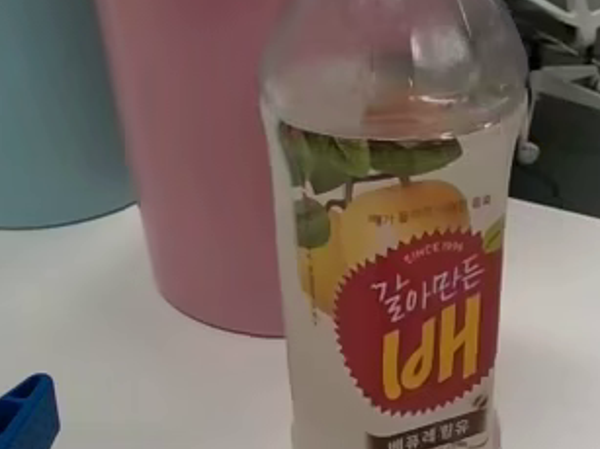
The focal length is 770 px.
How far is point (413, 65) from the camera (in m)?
0.168
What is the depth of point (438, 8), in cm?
16.9
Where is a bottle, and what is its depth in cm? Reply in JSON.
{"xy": [391, 184], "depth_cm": 17.4}
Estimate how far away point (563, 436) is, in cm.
27.1
